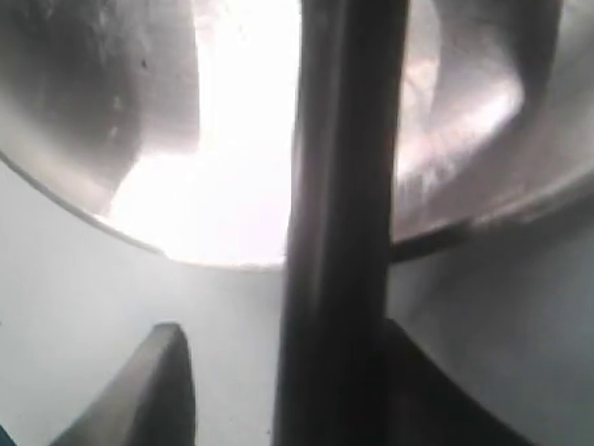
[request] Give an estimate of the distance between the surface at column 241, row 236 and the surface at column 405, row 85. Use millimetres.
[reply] 47 millimeters
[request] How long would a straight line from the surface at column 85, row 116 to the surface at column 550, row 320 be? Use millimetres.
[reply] approx 110 millimeters
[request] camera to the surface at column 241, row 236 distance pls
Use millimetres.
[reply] Close to 134 millimeters.
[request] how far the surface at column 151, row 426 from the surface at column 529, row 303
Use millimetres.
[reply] The distance is about 68 millimeters.
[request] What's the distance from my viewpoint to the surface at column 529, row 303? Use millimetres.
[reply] The camera is 117 millimeters from the surface at column 529, row 303.
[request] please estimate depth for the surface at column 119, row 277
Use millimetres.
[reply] 189 millimeters, roughly.
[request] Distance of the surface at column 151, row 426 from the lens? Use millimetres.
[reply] Somewhere near 89 millimeters.
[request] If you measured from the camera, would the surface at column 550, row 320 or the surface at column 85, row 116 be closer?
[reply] That would be the surface at column 550, row 320.
